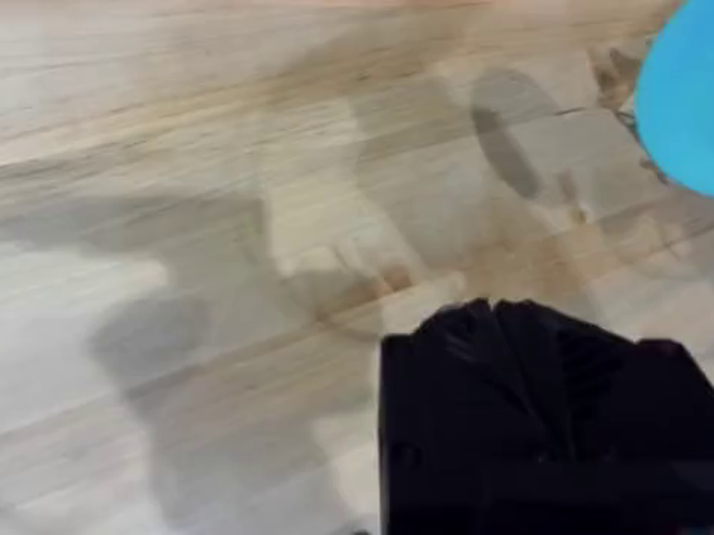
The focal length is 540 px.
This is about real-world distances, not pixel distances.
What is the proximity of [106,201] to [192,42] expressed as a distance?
0.355 feet

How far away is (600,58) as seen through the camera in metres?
0.44

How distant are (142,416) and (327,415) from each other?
4.46 inches

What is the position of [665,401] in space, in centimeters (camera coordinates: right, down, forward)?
(7.9, 3.4, 13.6)

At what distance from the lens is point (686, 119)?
249mm

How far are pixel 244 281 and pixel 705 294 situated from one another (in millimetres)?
411

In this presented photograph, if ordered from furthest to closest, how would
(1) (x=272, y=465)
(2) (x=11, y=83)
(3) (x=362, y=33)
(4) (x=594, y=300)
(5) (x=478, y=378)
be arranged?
(4) (x=594, y=300) → (3) (x=362, y=33) → (1) (x=272, y=465) → (2) (x=11, y=83) → (5) (x=478, y=378)

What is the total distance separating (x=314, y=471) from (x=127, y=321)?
15.1 centimetres

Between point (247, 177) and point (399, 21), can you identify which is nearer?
point (247, 177)

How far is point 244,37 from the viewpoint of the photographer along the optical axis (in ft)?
1.11

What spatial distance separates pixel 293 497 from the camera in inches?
13.68

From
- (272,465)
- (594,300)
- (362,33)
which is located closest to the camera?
(272,465)

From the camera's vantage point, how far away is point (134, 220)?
31.6cm

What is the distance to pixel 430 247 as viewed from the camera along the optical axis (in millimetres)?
384

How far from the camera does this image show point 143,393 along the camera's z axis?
31.7 centimetres

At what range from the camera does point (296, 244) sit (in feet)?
1.15

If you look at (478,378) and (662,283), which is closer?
(478,378)

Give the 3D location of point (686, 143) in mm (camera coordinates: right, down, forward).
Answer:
(157, -59, 256)

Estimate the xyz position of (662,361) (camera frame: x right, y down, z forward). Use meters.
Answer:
(0.088, 0.027, 0.154)

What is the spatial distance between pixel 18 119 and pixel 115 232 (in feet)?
0.25

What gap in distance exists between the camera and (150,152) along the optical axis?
319mm

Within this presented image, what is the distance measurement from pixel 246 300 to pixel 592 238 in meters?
0.28
